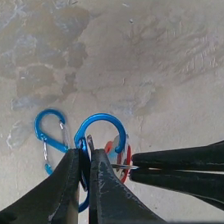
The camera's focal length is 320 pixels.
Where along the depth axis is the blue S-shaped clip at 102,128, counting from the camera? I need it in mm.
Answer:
247
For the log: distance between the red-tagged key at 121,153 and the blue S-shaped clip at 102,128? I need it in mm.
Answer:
102
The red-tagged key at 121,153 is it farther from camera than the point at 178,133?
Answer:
no
